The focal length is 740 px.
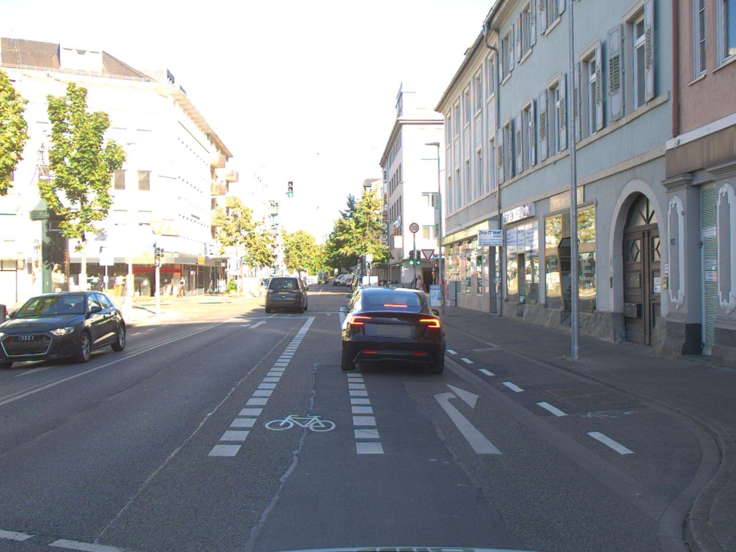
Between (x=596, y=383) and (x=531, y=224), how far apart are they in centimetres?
1465

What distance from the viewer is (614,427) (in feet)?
26.3

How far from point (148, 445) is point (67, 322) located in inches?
356

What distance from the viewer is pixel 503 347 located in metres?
17.5

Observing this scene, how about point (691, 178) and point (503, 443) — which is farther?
point (691, 178)

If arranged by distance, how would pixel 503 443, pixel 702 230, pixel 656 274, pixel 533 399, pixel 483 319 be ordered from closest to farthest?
pixel 503 443, pixel 533 399, pixel 702 230, pixel 656 274, pixel 483 319

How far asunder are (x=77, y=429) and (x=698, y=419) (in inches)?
264

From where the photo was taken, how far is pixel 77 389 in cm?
1132

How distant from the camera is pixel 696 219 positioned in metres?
13.7

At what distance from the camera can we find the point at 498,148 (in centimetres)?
2914

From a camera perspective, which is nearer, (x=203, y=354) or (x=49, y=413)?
(x=49, y=413)

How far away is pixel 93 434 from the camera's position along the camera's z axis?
305 inches

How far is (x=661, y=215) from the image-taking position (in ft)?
48.7

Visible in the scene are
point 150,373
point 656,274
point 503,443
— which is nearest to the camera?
point 503,443

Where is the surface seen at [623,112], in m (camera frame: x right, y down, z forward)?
(5.85, -3.58, 16.92)

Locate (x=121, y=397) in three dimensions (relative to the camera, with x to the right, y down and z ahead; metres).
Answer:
(-3.36, 1.58, 10.18)

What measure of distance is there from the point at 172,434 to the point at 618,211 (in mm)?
12839

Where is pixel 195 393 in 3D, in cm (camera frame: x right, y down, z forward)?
(-244, 158, 1052)

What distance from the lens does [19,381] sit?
1309cm

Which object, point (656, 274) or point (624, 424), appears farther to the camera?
point (656, 274)

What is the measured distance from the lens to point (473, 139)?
35.1m

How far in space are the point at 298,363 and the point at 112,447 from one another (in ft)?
24.3

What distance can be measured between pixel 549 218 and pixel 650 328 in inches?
288
